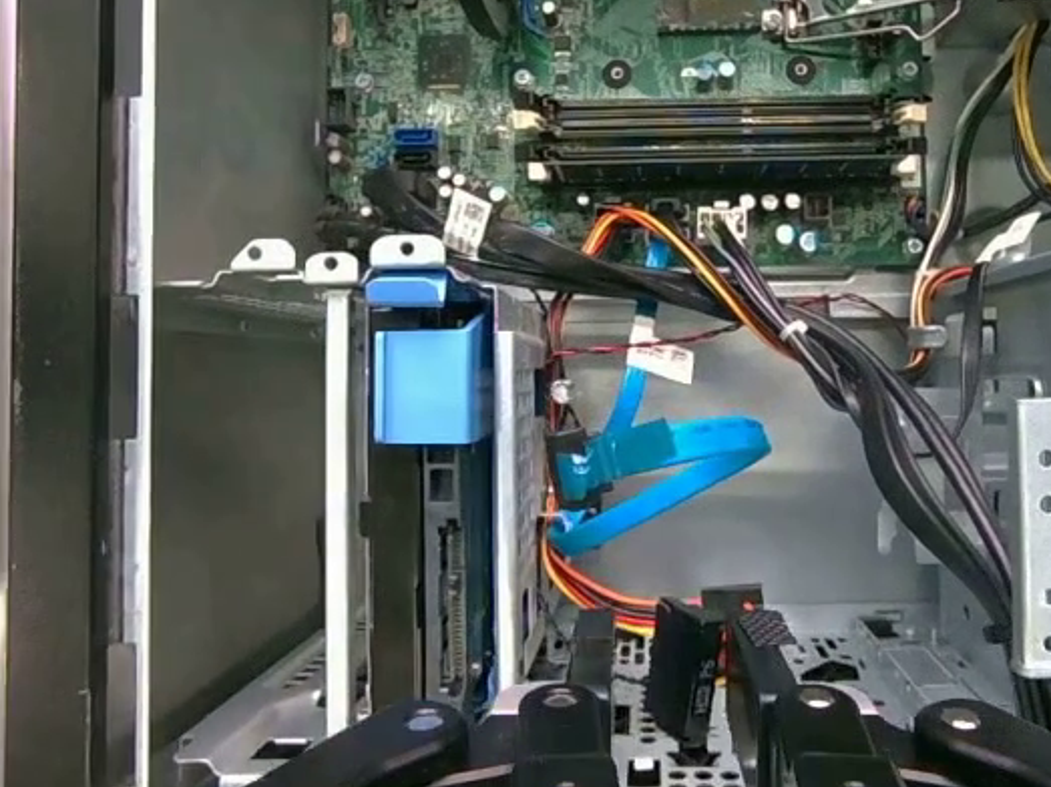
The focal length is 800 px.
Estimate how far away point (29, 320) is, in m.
0.17
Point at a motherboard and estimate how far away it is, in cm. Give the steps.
Pixel: (579, 31)
Opposite edges: (332, 59), (923, 59)
Apparent size = 923 - 332 = 591 px
Physical size: about 24.2 cm
Distance from the camera = focal length * physical size / apparent size = 800 * 24.2 / 591 = 32.8 cm
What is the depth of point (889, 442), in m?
0.22
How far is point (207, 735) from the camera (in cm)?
19.4
